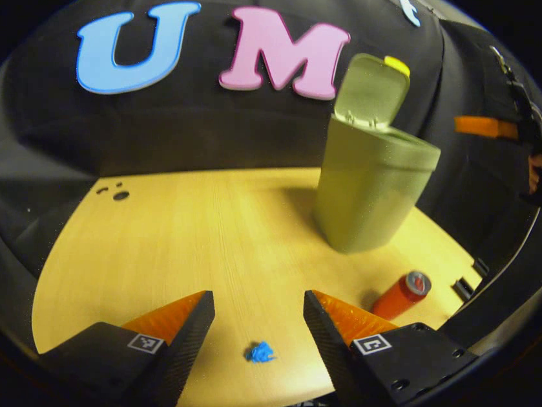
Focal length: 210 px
viewer distance to the pop can at pixel column 401, row 293 ... 23.7 centimeters
farther target (the green garbage bin at pixel column 371, row 190, point column 332, row 195) ... point column 332, row 195
the blue crumpled paper at pixel column 261, row 352 → the green garbage bin at pixel column 371, row 190 length ... 33.6 centimeters
the blue crumpled paper at pixel column 261, row 352 range from camera ... 21.5 centimeters
closer to viewer point column 248, row 165 vs point column 389, row 197 ... point column 389, row 197
